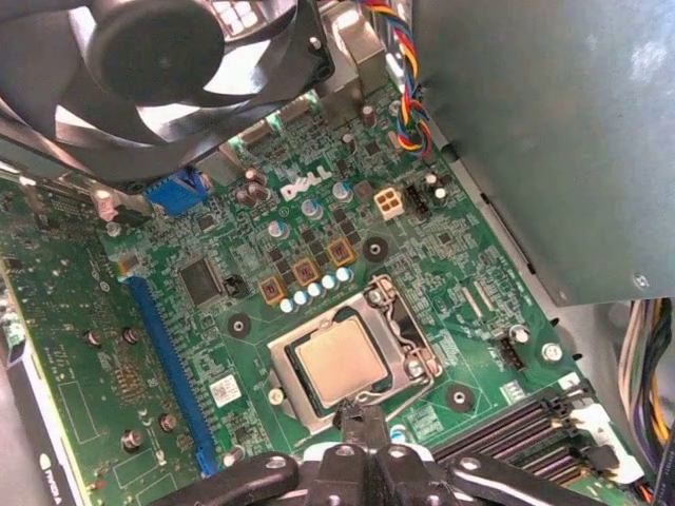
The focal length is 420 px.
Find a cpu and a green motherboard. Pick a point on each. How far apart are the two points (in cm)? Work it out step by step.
Cpu: pixel (340, 362), depth: about 19.0 cm
Green motherboard: pixel (475, 253), depth: about 19.4 cm
Difference in the image plane: about 8.0 cm
Depth difference = 19.4 - 19.0 = 0.4 cm
Straight-line distance = sqrt(difference in the image plane^2 + depth difference^2) = sqrt(8.0^2 + 0.4^2) = 8.0 cm
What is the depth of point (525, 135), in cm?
13.6
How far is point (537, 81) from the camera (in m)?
0.114
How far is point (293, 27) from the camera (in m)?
0.139
